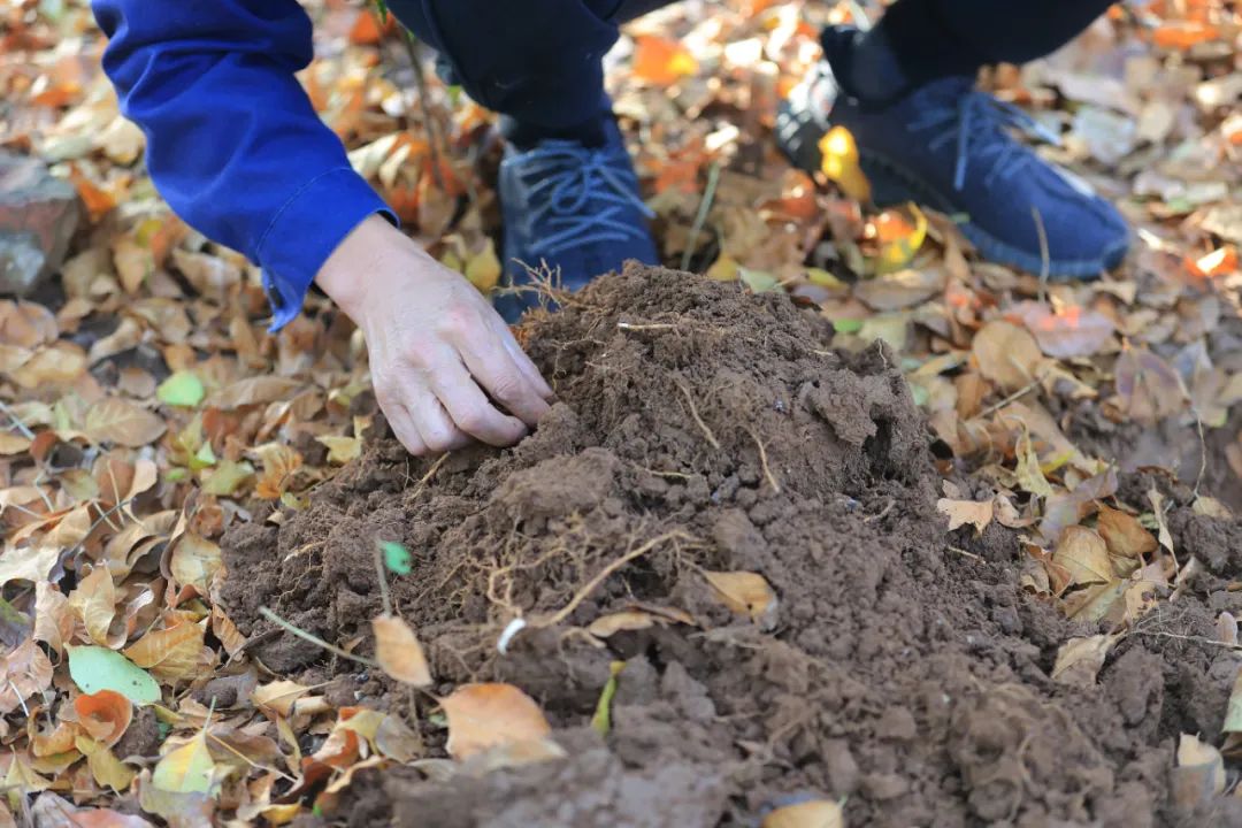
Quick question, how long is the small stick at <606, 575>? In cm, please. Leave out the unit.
8.7
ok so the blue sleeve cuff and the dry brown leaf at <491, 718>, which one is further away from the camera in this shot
blue sleeve cuff
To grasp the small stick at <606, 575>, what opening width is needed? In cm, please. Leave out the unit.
0.5
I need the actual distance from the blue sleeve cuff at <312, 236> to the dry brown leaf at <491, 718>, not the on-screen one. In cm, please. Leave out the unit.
34.6
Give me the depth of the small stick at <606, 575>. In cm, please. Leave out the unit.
85.2
